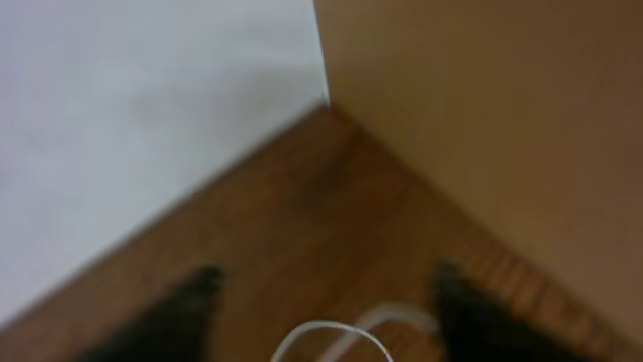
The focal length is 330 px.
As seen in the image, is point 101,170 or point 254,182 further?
point 254,182

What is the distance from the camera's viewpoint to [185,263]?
314 millimetres

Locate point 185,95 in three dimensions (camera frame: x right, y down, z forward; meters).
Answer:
(-0.115, -0.073, 0.281)

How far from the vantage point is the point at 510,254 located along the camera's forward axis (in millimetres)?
283

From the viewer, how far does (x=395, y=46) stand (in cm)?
25.4

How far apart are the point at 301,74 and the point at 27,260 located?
12.14 inches

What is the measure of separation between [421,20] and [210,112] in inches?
7.87

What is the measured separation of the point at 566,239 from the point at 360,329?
6.71 inches

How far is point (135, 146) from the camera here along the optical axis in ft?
0.919

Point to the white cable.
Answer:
[328,325]

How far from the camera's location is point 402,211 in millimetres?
316

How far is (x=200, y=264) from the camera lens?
311mm

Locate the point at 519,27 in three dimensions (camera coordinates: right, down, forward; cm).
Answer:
(10.7, -8.1, 17.1)

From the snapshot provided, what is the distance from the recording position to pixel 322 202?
0.330m

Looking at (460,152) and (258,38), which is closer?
(460,152)

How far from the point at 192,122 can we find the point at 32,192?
13.2 cm

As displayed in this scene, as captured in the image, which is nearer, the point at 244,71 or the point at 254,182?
the point at 244,71

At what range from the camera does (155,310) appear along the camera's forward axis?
7.2 centimetres
